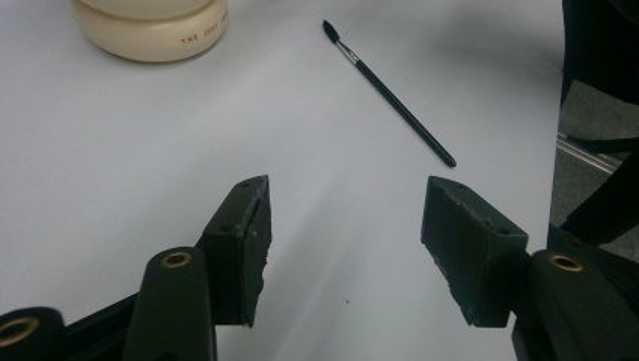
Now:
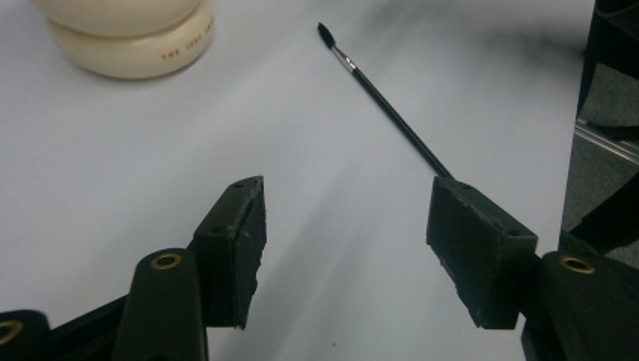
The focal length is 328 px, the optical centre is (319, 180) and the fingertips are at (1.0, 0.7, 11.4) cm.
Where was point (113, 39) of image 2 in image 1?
[135, 22]
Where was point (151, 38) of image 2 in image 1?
[170, 23]
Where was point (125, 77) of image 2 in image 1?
[142, 60]
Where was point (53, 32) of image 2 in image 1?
[77, 13]
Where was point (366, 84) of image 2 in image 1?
[369, 75]
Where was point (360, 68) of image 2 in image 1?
[363, 61]
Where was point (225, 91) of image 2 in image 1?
[237, 77]
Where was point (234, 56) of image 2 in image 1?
[245, 46]
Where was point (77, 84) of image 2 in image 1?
[96, 65]
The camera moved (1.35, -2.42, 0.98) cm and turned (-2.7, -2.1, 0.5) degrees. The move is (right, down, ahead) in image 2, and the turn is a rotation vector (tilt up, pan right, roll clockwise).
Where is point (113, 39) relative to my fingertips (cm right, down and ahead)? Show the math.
Same point in image 1: (135, 22)
Lens distortion: small
Corrected for the turn = (135, 22) rotated by (2.7, 2.1, -0.5) degrees = (145, 7)
Parallax in x = 145 − 113 = 32 px
Pixels from centre = 145 − 319 = -174 px
Depth = (focal length × move right − pixels from centre × move ahead) ÷ parallax = (328 × 1.35 − (-174) × 0.98) ÷ 32 = (442.8 − (-170.52)) ÷ 32 = 613.32 ÷ 32 = 19.2 cm
Right of the camera ≈ -12.2 cm
Down from the camera ≈ -8.4 cm
From the fingertips = (right, down, depth) − fingertips = (-12.2, -8.4, 19.2) − (1.0, 0.7, 11.4) = (-13.2, -9.1, 7.8) cm
Would closing now pinch that exact spot? no
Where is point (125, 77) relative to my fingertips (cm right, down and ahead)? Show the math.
Same point in image 1: (142, 60)
Lens distortion: small
Corrected for the turn = (142, 60) rotated by (2.7, 2.1, -0.5) degrees = (153, 46)
Parallax in y = 46 − 77 = -31 px
Pixels from centre = 46 − 180 = -134 px
Depth = (focal length × move down − pixels from centre × move ahead) ÷ parallax = (328 × (-2.42) − (-134) × 0.98) ÷ (-31) = (-793.76 − (-131.32)) ÷ (-31) = -662.44 ÷ (-31) = 21.4 cm
Right of the camera ≈ -12.8 cm
Down from the camera ≈ -6.8 cm
From the fingertips = (right, down, depth) − fingertips = (-12.8, -6.8, 21.4) − (1.0, 0.7, 11.4) = (-13.8, -7.5, 10.0) cm
Would closing now pinch that exact spot? no
